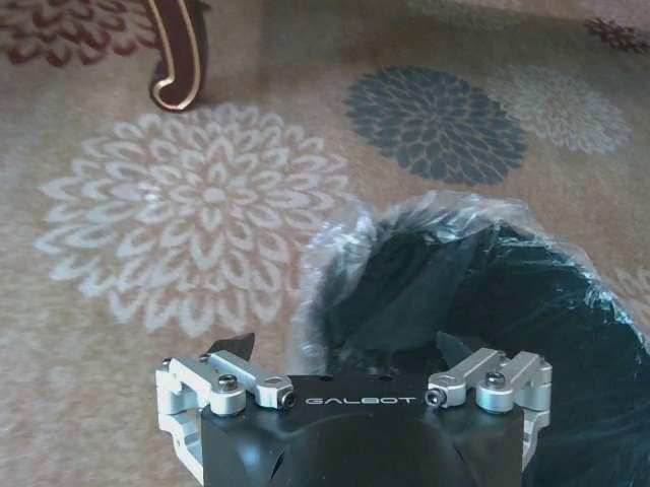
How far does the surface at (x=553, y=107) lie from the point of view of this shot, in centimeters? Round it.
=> 90
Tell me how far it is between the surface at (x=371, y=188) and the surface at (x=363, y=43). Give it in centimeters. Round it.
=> 47
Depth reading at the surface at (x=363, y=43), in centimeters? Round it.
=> 93
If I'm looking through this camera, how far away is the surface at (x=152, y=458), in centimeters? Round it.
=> 39
